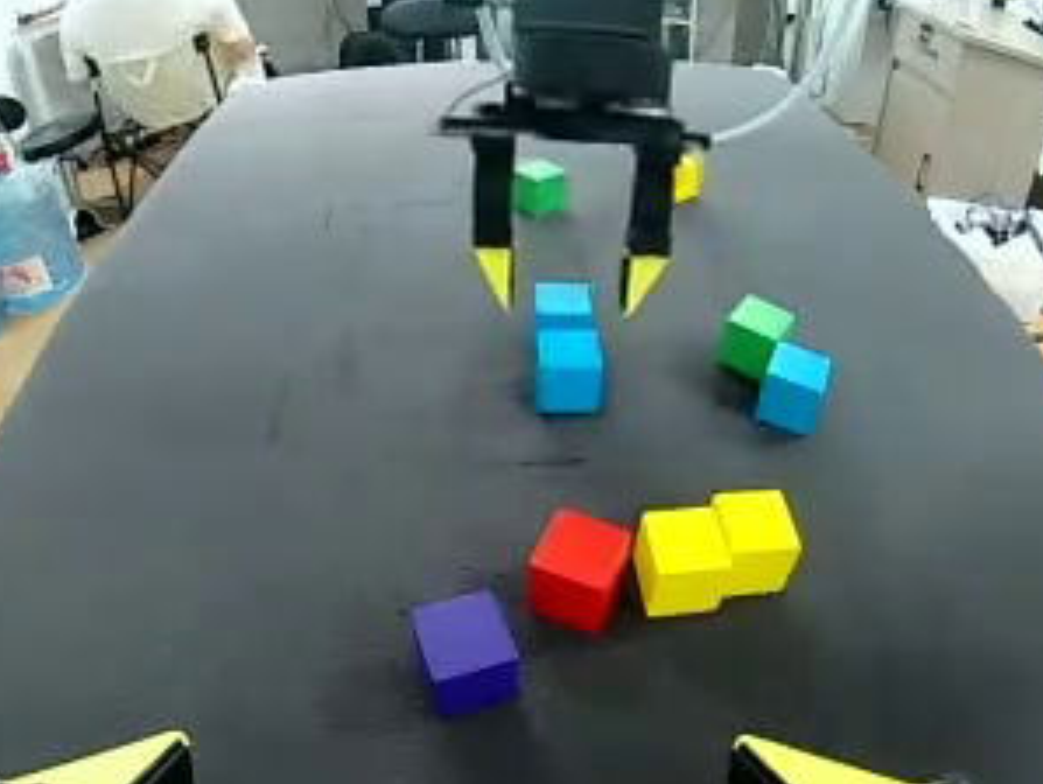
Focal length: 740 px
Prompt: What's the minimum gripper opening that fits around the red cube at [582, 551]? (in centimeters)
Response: It's about 3.3 centimeters across.

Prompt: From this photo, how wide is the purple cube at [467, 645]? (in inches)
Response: I'd estimate 1.3 inches.

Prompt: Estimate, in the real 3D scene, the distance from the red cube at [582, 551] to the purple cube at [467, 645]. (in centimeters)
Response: Roughly 5.8 centimeters.

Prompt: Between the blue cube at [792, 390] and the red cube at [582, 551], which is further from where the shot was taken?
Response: The blue cube lies farther out.

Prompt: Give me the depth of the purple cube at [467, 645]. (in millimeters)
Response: Estimated at 246 millimeters.

